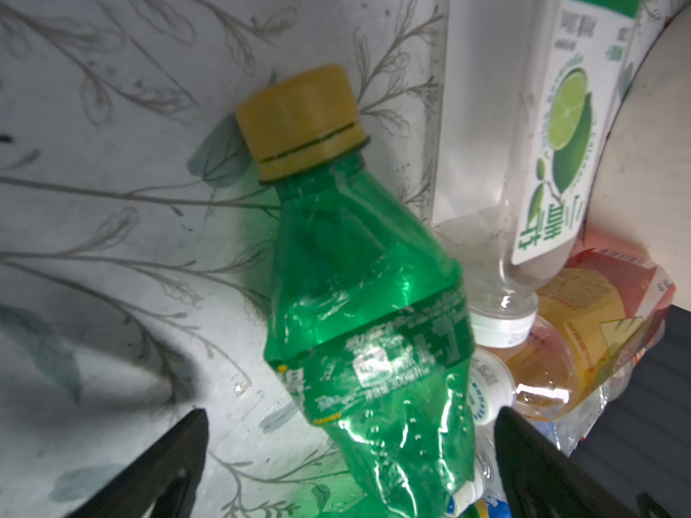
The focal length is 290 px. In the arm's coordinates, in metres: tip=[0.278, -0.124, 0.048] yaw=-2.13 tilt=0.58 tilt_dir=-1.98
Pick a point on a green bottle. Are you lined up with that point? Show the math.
Green bottle: pixel (368, 353)
Going straight down, the gripper lands at: (341, 418)
Gap right in the image: about 0.008 m
Gap up in the image: about 0.025 m
Image right, in the arm's axes = (cos(yaw), sin(yaw)) = (cos(-2.13), sin(-2.13)) = (-0.531, -0.848)
Image up, in the arm's axes = (-sin(yaw), cos(yaw)) = (0.848, -0.531)
Move = gap right * image right + gap up * image up = 0.008 * (-0.531, -0.848) + 0.025 * (0.848, -0.531) = (0.017, -0.020) m
Target = tip + move = (0.278, -0.124) + (0.017, -0.020) = (0.295, -0.144) m
Distance to move = sqrt(0.017^2 + (-0.020)^2) = 0.026 m
Lined up (within 0.02 m)? 0.026 >= 0.02, so no
